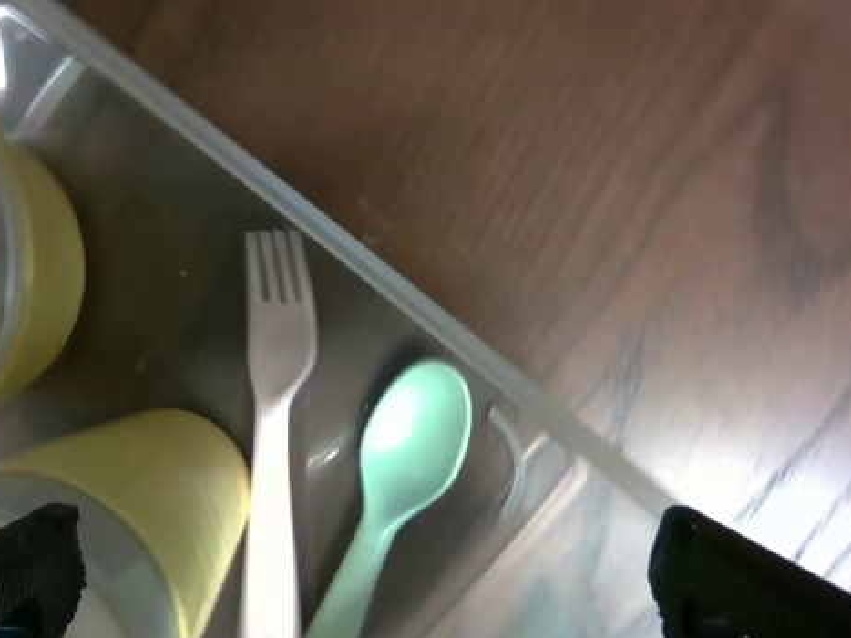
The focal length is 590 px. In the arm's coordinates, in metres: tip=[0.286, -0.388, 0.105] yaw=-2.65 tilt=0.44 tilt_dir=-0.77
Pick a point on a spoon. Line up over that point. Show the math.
Spoon: pixel (416, 436)
Spot straight below the gripper: (399, 418)
Error right in the image ≈ 0.006 m
Error up in the image ≈ -0.006 m
Image right, in the arm's axes = (cos(yaw), sin(yaw)) = (cos(-2.65), sin(-2.65)) = (-0.882, -0.472)
Image up, in the arm's axes = (-sin(yaw), cos(yaw)) = (0.472, -0.882)
Move = error right × image right + error up × image up = 0.006 × (-0.882, -0.472) + (-0.006) × (0.472, -0.882) = (-0.008, 0.002) m
New position = tip + move = (0.286, -0.388) + (-0.008, 0.002) = (0.278, -0.386) m
Distance to move = √((-0.008)² + 0.002²) = 0.008 m
Lined up to begin with (within 0.02 m)? 0.008 < 0.02, so yes
